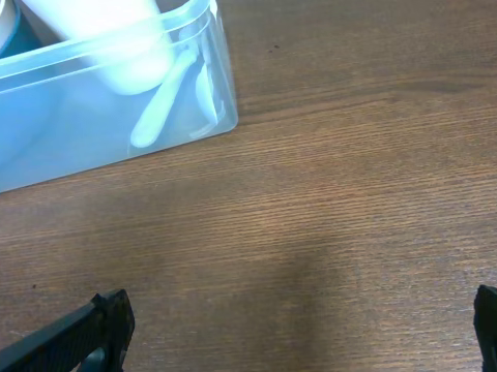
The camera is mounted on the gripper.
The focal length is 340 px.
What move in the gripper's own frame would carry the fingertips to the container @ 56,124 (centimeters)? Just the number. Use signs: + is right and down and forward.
[-14.2, -2.2, 12.2]
